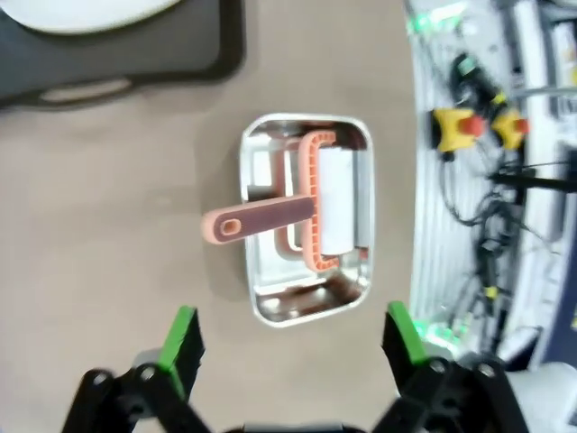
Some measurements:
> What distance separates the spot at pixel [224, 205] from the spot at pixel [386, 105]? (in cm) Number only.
22.4
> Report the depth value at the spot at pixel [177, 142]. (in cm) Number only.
28.0
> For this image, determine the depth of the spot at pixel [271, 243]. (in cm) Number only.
33.1
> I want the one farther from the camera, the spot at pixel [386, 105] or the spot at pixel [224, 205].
spot at pixel [386, 105]
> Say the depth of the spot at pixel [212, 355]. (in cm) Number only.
32.7
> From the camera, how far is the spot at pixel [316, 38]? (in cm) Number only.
31.6
